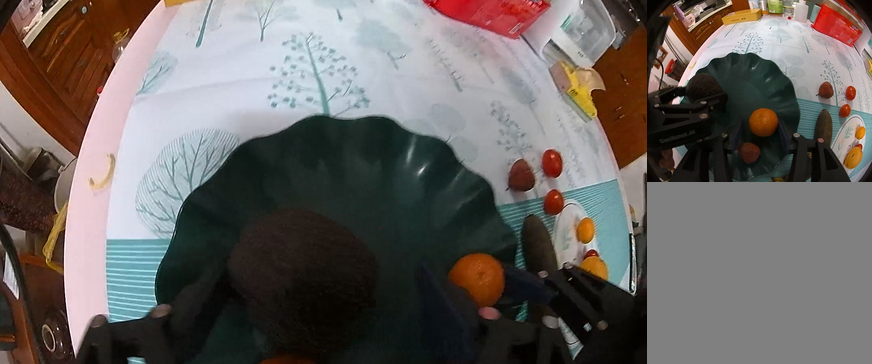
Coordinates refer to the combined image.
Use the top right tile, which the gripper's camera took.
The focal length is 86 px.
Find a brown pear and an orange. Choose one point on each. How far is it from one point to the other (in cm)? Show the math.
Brown pear: pixel (825, 90), depth ~ 11.7 cm
Orange: pixel (763, 121), depth ~ 9.8 cm
Offset across the image ~ 11.7 cm
Depth offset = 11.7 - 9.8 = 1.9 cm
Straight-line distance = sqrt(offset across the image**2 + depth offset**2) = sqrt(11.7**2 + 1.9**2) = 11.9 cm
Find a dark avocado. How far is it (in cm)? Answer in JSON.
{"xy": [703, 86], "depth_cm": 10.5}
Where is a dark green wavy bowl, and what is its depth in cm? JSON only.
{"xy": [745, 72], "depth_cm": 15.6}
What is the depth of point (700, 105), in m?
0.07
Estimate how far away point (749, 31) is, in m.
0.23
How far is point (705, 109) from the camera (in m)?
0.07
